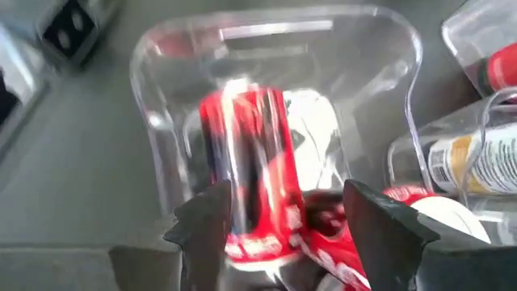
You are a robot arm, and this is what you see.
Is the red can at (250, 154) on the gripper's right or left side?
Easy: left.
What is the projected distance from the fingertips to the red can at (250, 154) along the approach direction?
Roughly 6.8 centimeters.
